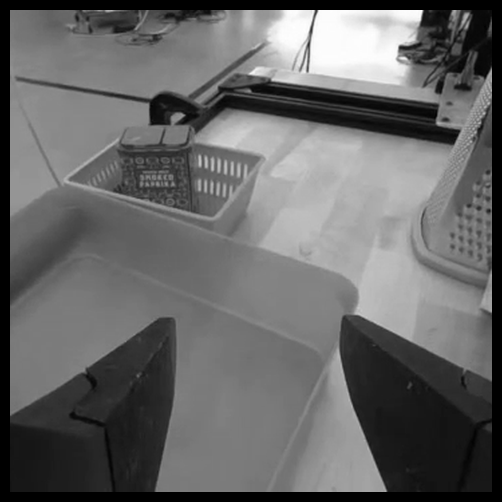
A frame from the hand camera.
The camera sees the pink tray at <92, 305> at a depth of 34.2 cm.
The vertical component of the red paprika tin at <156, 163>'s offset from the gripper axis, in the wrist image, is 0.2 cm up.
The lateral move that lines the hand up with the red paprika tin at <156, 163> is 6.3 cm left.
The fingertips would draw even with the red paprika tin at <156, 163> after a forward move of 28.4 cm.
